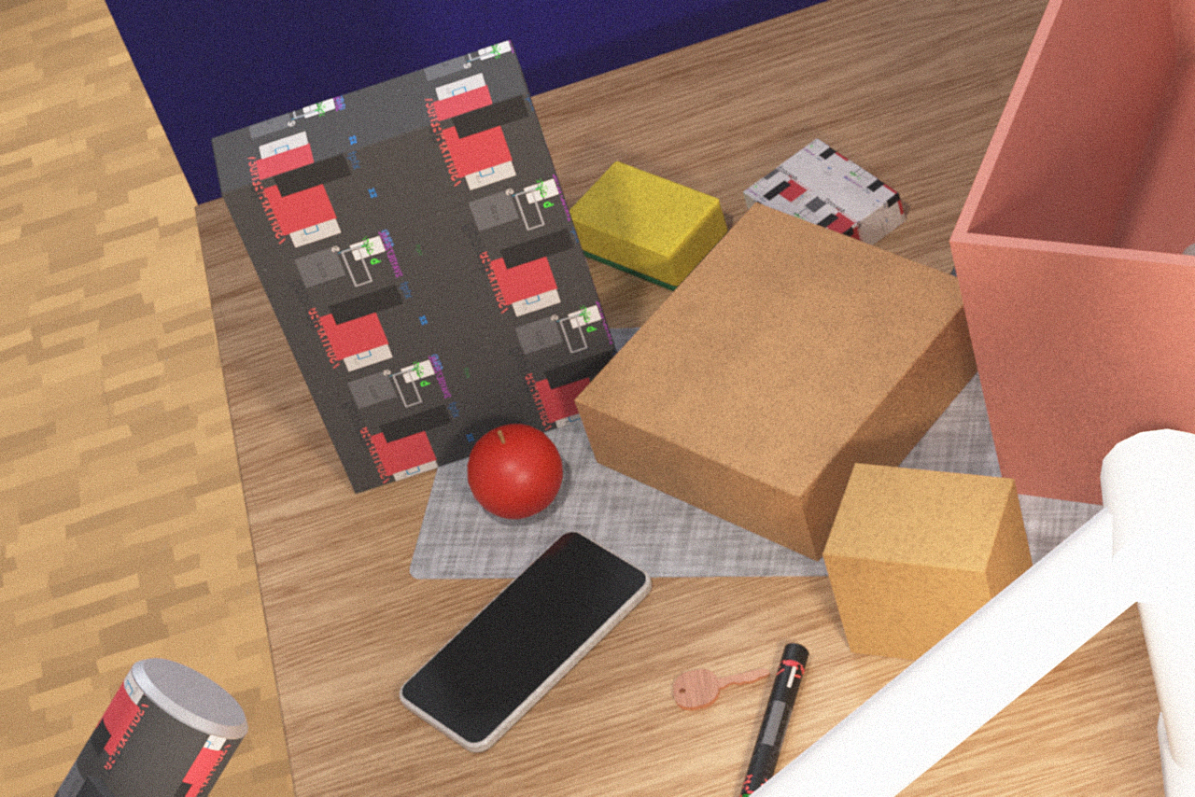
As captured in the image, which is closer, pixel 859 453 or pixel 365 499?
pixel 859 453

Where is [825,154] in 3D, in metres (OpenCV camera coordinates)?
(0.155, -0.166, 2.145)

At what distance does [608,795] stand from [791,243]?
0.402 meters

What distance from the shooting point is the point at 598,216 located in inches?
84.29

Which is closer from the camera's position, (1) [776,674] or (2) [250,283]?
(1) [776,674]

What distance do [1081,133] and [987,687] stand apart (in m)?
0.656

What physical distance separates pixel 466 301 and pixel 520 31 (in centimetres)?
44.3

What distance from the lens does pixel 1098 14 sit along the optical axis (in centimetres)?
197.3

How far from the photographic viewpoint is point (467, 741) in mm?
1897

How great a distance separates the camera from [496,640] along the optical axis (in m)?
1.945

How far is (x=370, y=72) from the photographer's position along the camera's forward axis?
7.740 feet

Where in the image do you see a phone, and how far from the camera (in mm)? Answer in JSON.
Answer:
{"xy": [525, 640], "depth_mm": 1940}

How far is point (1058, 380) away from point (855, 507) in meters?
0.140

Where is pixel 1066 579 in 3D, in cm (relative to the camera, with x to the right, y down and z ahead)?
(20.8, 8.0, 139.5)

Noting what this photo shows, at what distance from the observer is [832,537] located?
71.79 inches

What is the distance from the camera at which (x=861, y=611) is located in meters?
1.848

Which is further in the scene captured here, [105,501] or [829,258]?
[105,501]

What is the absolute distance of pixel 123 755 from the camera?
1553mm
